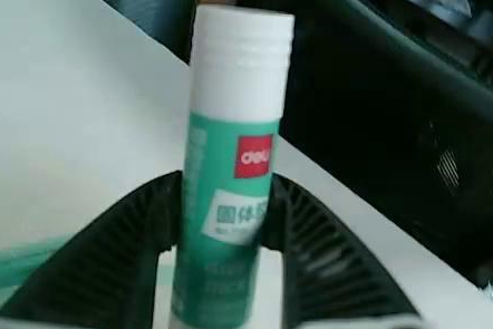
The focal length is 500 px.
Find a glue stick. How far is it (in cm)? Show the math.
Pixel: (231, 163)
Opposite edges: (182, 186), (268, 197)
Size in the image = √((268 − 182)² + (197 − 186)²) = 87 px
Actual size ≈ 2.1 cm
Distance = focal length × actual size ÷ size in the image = 500 × 2.1 ÷ 87 = 12.1 cm
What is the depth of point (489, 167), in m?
0.532
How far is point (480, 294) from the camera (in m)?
0.505
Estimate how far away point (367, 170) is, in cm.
63.5
